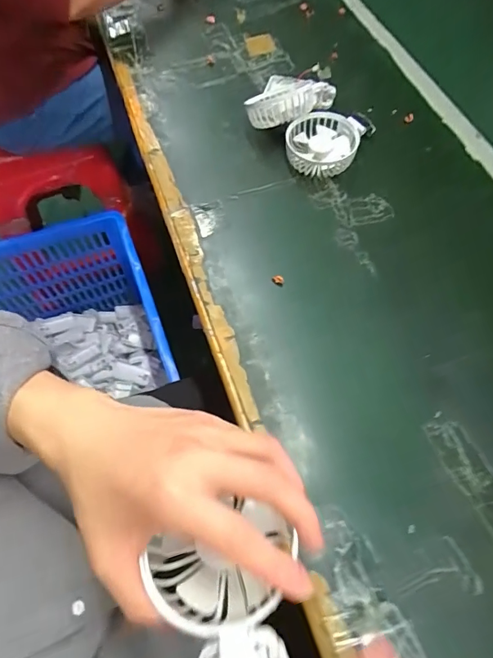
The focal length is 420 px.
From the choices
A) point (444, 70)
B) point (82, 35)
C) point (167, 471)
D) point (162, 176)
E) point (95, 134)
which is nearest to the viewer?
point (167, 471)

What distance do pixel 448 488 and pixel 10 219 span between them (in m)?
0.975

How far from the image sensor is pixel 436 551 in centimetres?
35.1

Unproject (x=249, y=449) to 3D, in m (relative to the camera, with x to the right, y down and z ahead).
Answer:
(0.001, 0.067, 0.231)

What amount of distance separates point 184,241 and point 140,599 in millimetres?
370

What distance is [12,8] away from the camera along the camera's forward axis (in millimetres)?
588

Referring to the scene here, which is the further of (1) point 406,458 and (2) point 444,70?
(2) point 444,70

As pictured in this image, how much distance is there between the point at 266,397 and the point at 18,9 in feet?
2.113

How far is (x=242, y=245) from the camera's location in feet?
1.613

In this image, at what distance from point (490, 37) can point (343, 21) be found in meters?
1.014

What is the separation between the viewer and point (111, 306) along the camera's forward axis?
1140mm

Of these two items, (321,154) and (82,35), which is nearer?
(321,154)

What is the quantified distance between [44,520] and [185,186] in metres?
0.403

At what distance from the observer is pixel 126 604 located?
21.9 cm

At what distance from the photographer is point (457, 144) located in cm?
54.8

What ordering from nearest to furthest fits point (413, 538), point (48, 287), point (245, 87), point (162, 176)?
point (413, 538) < point (162, 176) < point (245, 87) < point (48, 287)

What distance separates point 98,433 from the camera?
254 millimetres

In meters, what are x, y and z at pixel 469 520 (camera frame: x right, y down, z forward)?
(0.191, 0.165, 0.358)

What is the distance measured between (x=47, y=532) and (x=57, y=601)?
0.183 feet

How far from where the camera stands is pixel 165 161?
555 millimetres

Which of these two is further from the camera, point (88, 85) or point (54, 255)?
point (54, 255)

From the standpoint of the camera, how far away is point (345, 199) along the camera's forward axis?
516mm

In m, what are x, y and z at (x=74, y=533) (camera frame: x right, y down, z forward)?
(-0.160, 0.190, 0.388)
